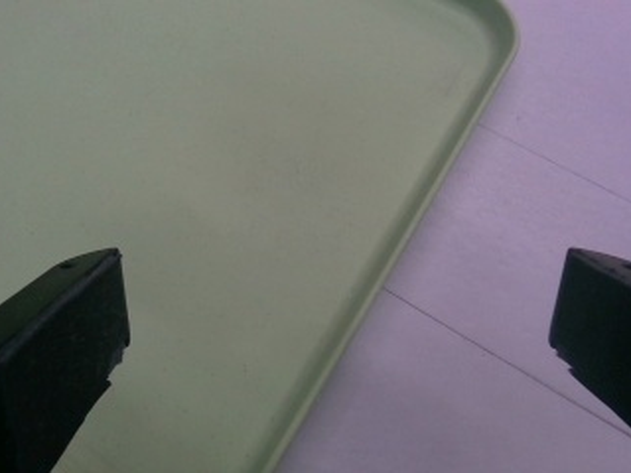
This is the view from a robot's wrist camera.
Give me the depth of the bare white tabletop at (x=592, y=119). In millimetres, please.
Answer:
The camera sees the bare white tabletop at (x=592, y=119) at a depth of 201 millimetres.
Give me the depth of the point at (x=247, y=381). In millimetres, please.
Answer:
The camera sees the point at (x=247, y=381) at a depth of 147 millimetres.
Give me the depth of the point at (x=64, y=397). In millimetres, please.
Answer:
The camera sees the point at (x=64, y=397) at a depth of 65 millimetres.
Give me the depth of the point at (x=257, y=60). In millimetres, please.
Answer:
The camera sees the point at (x=257, y=60) at a depth of 198 millimetres.
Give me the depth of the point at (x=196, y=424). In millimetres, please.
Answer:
The camera sees the point at (x=196, y=424) at a depth of 141 millimetres.
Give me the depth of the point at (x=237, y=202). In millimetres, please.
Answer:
The camera sees the point at (x=237, y=202) at a depth of 172 millimetres.
